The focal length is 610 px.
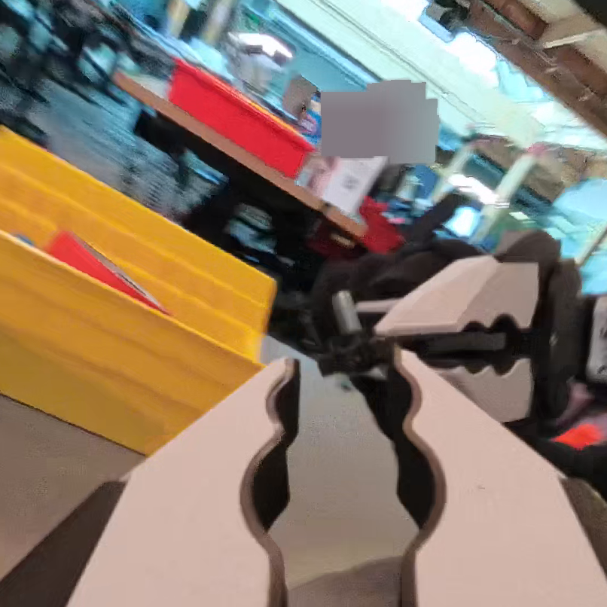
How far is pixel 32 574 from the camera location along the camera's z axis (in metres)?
0.075

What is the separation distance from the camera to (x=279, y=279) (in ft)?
9.150

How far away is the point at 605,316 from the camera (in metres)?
0.280

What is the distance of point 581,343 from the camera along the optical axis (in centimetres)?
28.7

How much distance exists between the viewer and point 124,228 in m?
0.556
